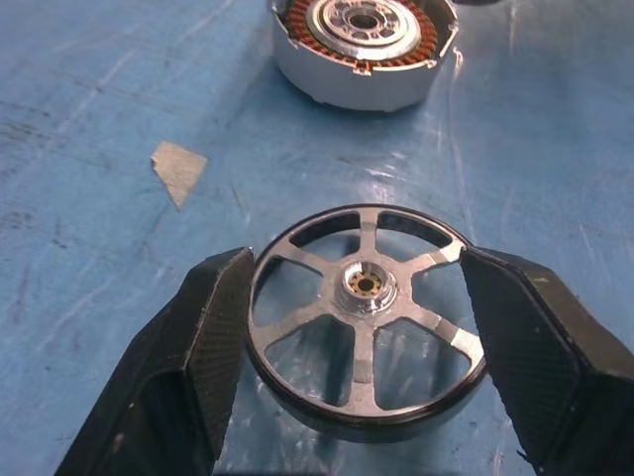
[request] the depth at the surface at (x=383, y=177)?
A. 87.1 cm
B. 190.2 cm
C. 18.3 cm
D. 39.9 cm
[reply] C
[request] Tell me the distance from the camera to the surface at (x=112, y=251).
A. 15.2 cm
B. 9.6 cm
[reply] A
[request] The surface at (x=40, y=297) or the surface at (x=222, y=270), which one's closer?
A. the surface at (x=40, y=297)
B. the surface at (x=222, y=270)
[reply] B
[request] The surface at (x=291, y=96) — depth?
A. 11.9 cm
B. 20.3 cm
C. 59.6 cm
D. 34.8 cm
[reply] B
[request] Find the distance between the surface at (x=131, y=60) and the camera.
A. 20.4 cm
B. 42.0 cm
C. 178.9 cm
D. 86.7 cm
[reply] A
[request] Length of the straight line joining the surface at (x=383, y=177) and the surface at (x=291, y=96)?
A. 6.7 cm
B. 12.0 cm
[reply] A
